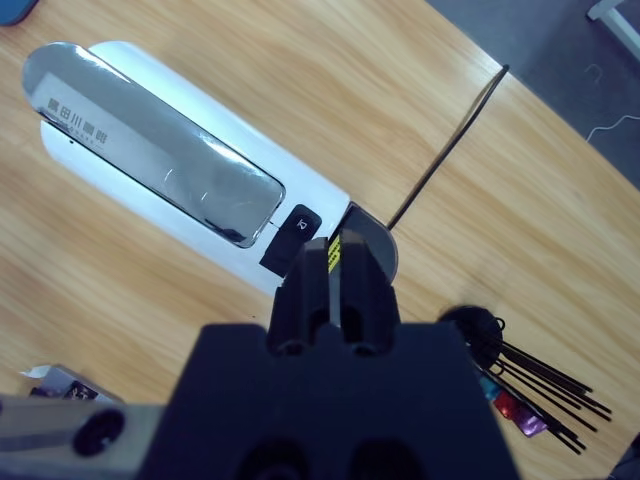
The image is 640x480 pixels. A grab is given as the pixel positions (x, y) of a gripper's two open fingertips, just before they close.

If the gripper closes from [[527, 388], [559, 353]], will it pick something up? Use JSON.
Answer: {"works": true}

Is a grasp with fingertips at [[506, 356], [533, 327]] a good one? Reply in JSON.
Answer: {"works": false, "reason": "slips"}

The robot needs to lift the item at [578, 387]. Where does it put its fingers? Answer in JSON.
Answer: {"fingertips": [[550, 396], [569, 366]]}

